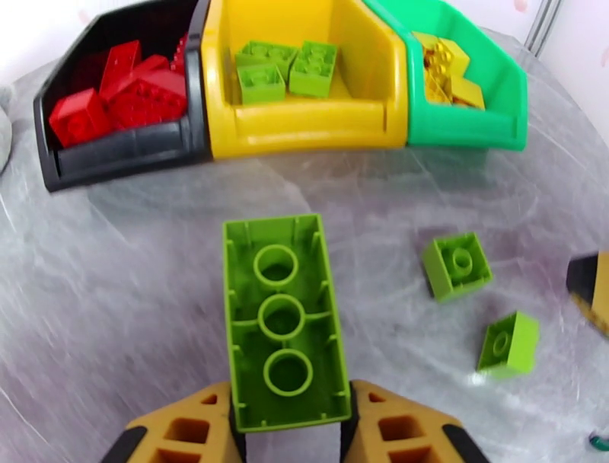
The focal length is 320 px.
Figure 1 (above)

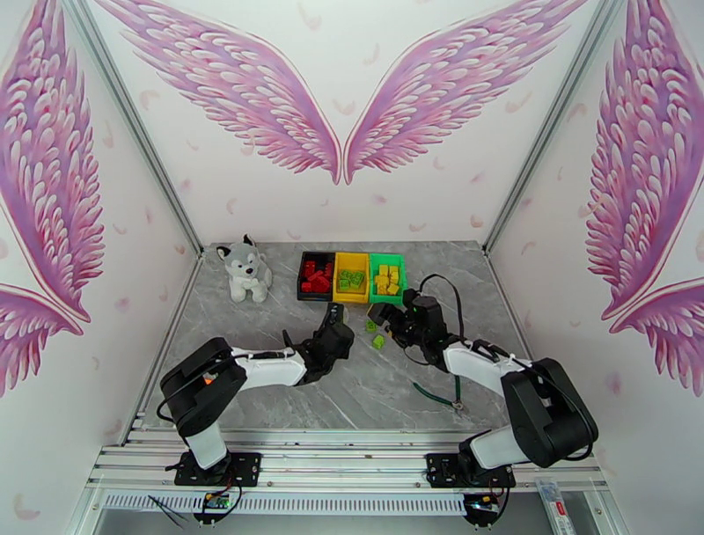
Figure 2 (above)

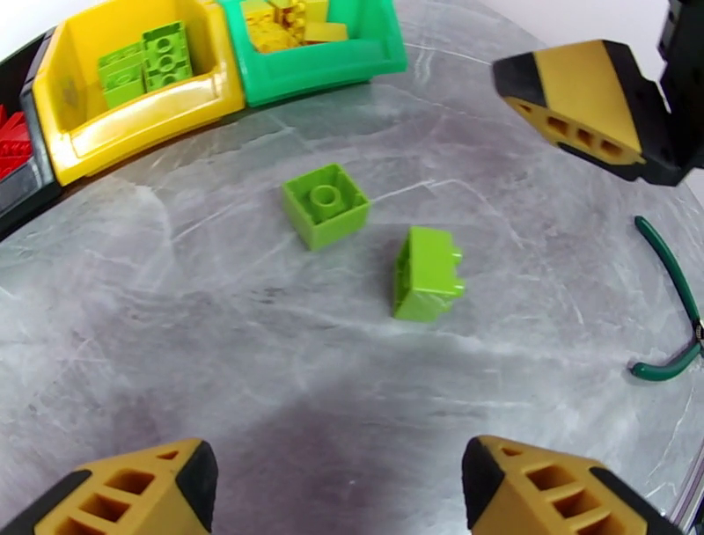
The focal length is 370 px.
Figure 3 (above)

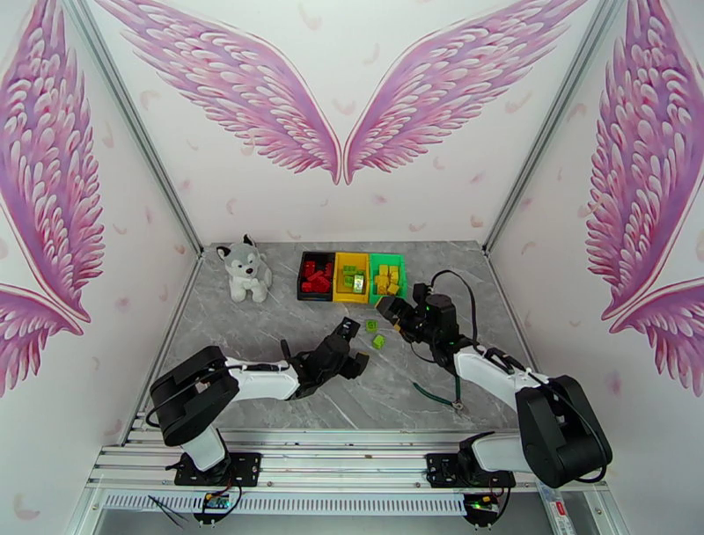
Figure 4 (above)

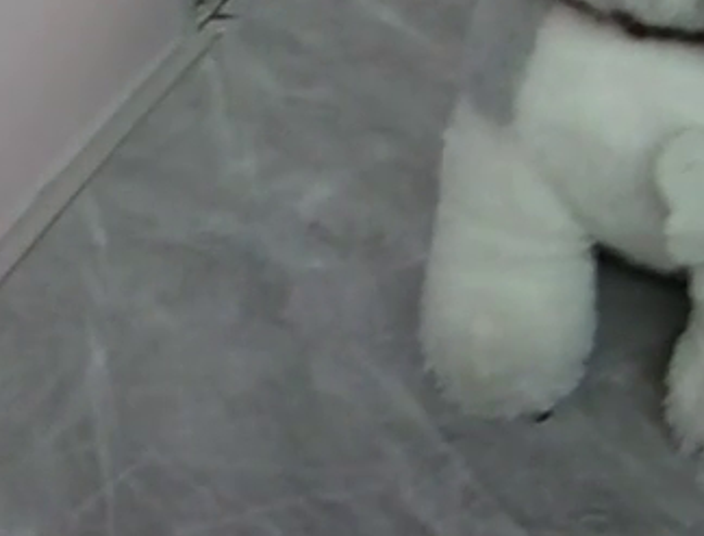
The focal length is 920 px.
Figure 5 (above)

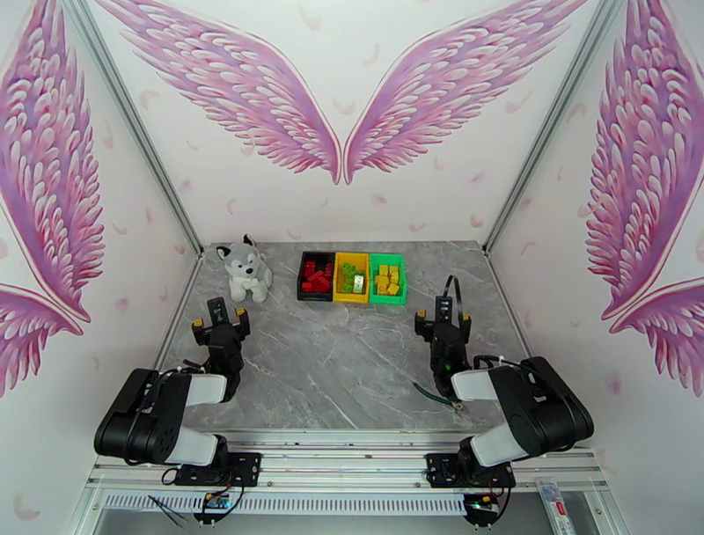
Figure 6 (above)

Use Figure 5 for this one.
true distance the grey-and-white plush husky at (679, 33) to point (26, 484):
21.2 centimetres.
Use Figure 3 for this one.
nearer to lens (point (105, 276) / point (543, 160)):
Point (105, 276).
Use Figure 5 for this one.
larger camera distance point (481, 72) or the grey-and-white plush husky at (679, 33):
Point (481, 72).
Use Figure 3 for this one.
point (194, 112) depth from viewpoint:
18.1 centimetres.
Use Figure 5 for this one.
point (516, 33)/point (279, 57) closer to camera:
Point (516, 33).
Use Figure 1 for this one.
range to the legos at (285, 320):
9.3 centimetres.
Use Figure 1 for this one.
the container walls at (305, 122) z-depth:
17.4 centimetres.
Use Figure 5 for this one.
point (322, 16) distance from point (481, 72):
23.2 centimetres.
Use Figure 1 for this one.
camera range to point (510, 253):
18.7 centimetres.
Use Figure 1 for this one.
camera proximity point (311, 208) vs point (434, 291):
Point (434, 291).
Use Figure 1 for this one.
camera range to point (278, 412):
7.9 centimetres.
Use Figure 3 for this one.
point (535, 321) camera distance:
17.8 centimetres.
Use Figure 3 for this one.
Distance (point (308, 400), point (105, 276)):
12.3 centimetres.
